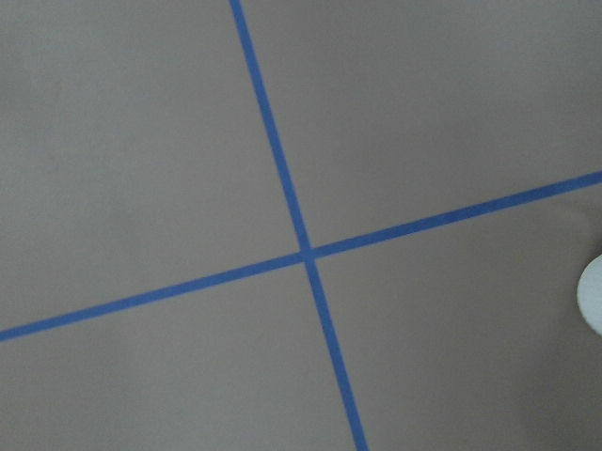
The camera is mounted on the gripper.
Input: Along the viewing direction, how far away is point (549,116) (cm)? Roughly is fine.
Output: 37cm
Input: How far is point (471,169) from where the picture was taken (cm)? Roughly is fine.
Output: 37cm
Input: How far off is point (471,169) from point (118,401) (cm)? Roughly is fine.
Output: 37cm
